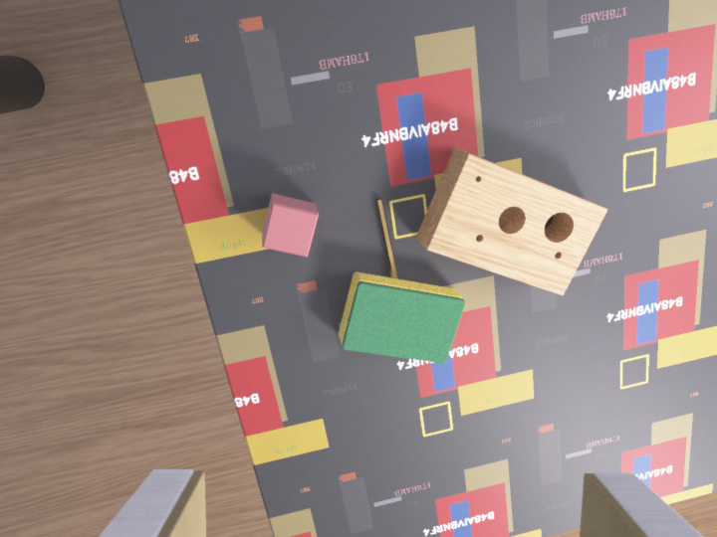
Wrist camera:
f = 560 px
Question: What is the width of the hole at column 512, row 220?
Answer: 23 millimeters

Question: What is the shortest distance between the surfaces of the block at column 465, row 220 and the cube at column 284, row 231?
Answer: 93 millimeters

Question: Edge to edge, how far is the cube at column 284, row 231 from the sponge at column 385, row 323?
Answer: 51 millimeters

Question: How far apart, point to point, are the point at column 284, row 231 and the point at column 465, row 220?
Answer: 145 millimeters

